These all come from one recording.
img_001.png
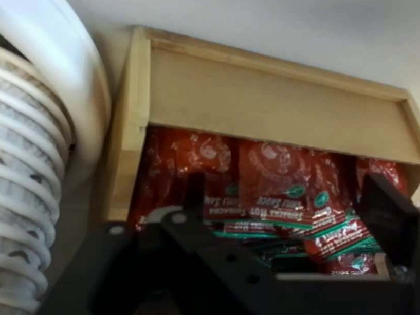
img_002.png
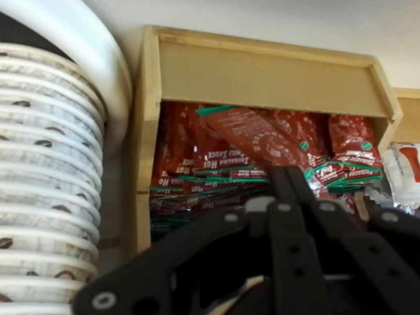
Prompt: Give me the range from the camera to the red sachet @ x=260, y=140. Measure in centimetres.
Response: 21.2

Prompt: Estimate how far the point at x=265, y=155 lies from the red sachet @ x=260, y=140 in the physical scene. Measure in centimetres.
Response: 0.9

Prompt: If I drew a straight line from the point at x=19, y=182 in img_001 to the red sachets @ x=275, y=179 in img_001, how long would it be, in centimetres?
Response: 9.8

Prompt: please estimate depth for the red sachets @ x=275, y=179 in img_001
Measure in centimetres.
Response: 16.1

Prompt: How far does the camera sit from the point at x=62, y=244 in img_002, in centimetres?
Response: 16.0

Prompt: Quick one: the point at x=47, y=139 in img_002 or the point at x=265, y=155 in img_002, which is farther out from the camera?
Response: point at x=265, y=155 in img_002

